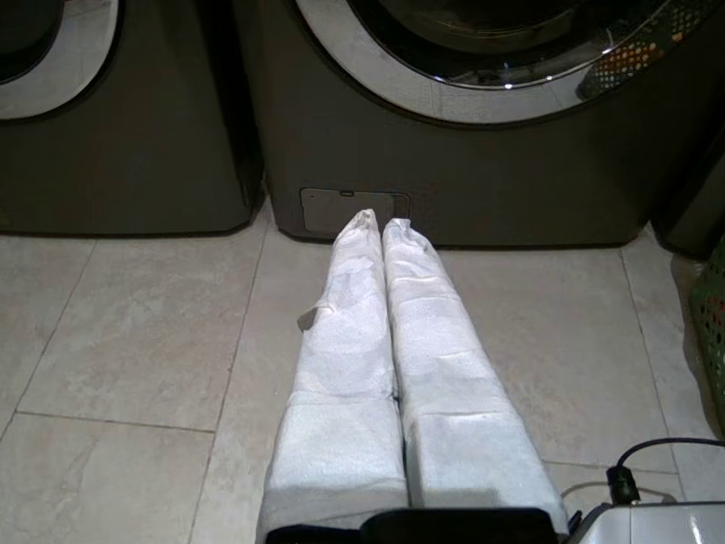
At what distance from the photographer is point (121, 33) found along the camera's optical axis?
706 mm

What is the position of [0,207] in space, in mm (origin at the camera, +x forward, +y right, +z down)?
(970, -677, -122)

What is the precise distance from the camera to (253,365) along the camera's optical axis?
88.4cm

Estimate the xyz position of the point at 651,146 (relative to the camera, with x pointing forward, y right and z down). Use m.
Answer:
(0.836, 0.430, -0.189)

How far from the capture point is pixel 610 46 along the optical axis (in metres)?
0.699

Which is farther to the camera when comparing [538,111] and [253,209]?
[253,209]

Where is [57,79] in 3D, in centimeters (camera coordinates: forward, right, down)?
(75.2, -44.0, -27.8)

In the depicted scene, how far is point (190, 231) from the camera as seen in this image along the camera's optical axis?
1023mm

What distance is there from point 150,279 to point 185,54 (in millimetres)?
425

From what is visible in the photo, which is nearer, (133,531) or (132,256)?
(133,531)

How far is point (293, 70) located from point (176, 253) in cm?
45.4

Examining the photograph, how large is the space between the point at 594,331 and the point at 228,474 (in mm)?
627

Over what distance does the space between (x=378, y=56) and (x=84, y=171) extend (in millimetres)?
540

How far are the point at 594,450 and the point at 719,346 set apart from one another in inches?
9.53

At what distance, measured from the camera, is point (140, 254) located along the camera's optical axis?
3.349 ft

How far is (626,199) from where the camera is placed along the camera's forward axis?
92.4 cm

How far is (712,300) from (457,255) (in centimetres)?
40.2

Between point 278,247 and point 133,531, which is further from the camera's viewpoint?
point 278,247

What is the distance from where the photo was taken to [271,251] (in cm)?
102.9

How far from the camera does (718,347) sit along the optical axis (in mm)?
826

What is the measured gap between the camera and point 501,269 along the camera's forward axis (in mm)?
1003
